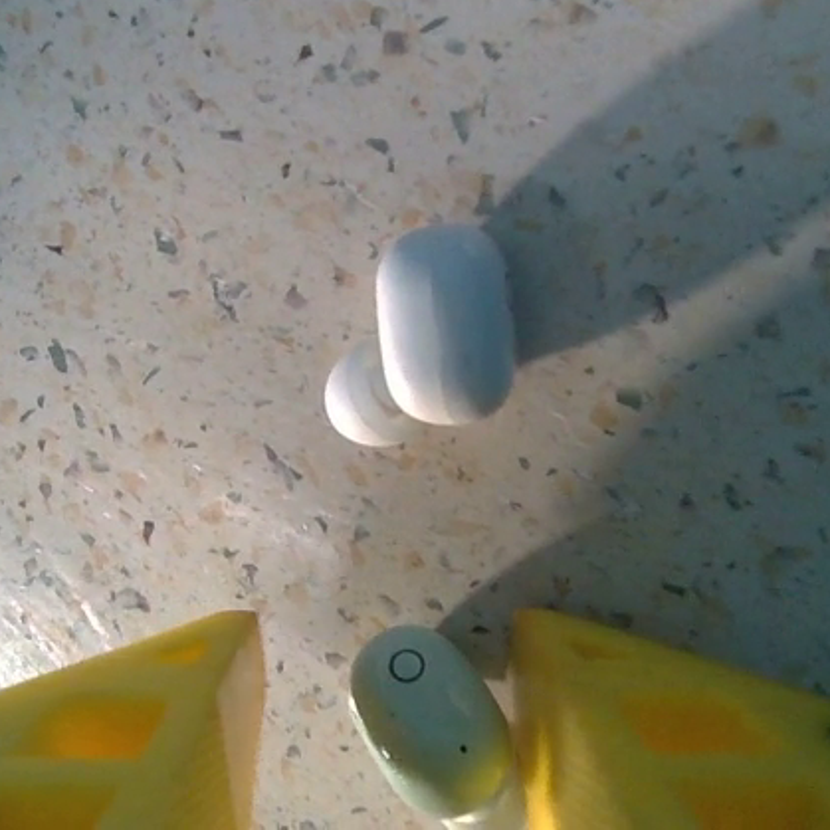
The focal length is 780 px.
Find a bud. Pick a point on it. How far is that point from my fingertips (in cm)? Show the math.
Where the fingertips would meet: at (384, 650), depth ≈ 9.3 cm
Bud: at (428, 733), depth ≈ 8.3 cm
Ahead = object depth − fingertip depth = 8.3 − 9.3 = -1.0 cm
Right of the fingertips ≈ 0.5 cm
Down from the fingertips ≈ 0.5 cm
Straight-line distance = √(ahead² + right² + down²) = √((-1.0)² + 0.5² + 0.5²) = 1.2 cm
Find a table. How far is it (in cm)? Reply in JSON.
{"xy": [34, 177], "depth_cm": 11.4}
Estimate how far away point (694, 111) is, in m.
0.079
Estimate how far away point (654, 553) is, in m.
0.086
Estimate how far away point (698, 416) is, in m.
0.082
